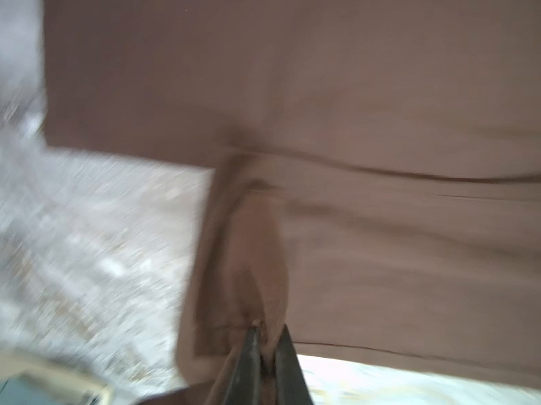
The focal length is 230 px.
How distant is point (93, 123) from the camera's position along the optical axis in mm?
257

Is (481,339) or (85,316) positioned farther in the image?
(85,316)

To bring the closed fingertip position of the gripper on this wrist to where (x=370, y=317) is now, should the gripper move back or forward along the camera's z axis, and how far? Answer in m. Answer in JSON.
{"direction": "forward", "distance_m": 0.157}

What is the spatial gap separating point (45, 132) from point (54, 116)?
0.02 m

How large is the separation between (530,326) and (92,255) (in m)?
0.50

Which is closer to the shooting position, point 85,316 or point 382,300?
point 382,300

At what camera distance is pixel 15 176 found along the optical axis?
264 mm

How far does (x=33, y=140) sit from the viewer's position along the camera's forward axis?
260 mm

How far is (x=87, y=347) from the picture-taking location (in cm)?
27.6

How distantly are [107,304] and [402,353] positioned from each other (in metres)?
0.35

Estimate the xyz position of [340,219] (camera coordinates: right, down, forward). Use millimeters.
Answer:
(69, 16, 225)

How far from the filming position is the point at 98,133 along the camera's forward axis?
0.845ft

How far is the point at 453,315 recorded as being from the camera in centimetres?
24.6

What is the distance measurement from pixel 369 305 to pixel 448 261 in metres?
0.09

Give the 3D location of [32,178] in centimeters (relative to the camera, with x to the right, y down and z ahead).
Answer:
(-28.1, -2.6, 26.4)

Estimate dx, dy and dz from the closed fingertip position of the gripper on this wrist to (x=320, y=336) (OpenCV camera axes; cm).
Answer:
(5.9, 9.1, 16.6)

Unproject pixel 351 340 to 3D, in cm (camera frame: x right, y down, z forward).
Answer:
(9.2, 14.7, 25.6)

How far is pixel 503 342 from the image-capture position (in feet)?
0.81

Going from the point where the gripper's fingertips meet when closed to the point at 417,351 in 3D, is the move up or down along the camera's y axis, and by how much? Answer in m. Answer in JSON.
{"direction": "down", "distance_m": 0.104}

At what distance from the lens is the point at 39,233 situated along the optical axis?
0.878ft

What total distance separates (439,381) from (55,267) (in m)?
0.47

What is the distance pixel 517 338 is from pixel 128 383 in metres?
0.45

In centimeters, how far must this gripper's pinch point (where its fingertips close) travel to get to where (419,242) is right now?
20.3

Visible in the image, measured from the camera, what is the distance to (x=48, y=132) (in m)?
0.26
